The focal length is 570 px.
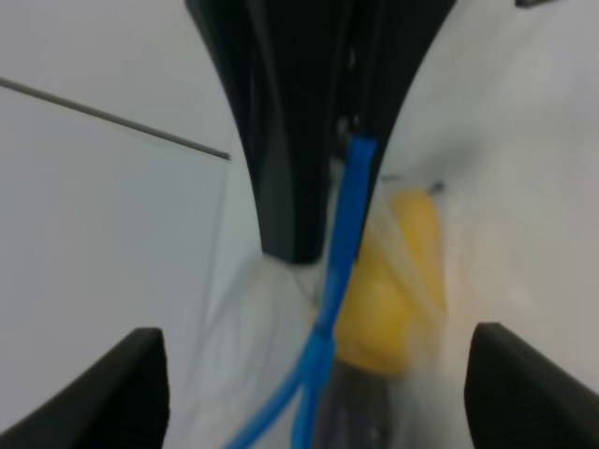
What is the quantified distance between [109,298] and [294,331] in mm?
156

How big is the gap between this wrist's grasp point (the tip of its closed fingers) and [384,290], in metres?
0.17

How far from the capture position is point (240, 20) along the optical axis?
11.9 centimetres

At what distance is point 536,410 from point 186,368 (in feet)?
1.44

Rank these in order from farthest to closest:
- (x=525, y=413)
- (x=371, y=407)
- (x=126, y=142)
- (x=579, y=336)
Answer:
1. (x=126, y=142)
2. (x=371, y=407)
3. (x=579, y=336)
4. (x=525, y=413)

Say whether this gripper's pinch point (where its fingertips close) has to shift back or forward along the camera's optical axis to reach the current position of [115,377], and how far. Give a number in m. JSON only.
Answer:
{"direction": "back", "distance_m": 0.026}

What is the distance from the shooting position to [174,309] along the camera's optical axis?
49.2 centimetres

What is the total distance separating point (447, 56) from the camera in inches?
13.77

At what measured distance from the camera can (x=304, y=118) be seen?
4.40 inches

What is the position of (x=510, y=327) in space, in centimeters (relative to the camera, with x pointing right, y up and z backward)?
(10.0, -4.8, -27.7)

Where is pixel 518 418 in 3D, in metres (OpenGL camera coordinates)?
(0.037, -0.033, -0.099)

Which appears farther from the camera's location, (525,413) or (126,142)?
(126,142)

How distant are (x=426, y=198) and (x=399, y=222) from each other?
2.3 cm

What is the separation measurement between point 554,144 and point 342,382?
19.2cm

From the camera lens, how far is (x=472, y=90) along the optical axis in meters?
0.33

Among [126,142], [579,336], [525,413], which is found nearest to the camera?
[525,413]

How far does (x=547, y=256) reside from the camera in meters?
0.27

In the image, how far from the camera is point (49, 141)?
17.89 inches

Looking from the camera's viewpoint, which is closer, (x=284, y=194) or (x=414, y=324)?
(x=284, y=194)

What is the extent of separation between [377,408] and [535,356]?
0.815ft

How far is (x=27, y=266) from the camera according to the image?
0.43 m

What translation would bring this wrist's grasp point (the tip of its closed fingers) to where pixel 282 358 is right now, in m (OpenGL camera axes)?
(-0.020, -0.069, -0.306)

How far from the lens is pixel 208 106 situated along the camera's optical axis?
54.4 cm

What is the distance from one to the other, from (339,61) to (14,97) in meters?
0.42

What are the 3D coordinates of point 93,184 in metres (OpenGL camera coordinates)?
(-0.173, 0.035, -0.468)

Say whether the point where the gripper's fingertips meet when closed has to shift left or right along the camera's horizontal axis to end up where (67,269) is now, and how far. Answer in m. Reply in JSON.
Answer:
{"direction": "left", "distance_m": 0.188}

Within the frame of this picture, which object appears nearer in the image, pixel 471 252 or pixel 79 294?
pixel 471 252
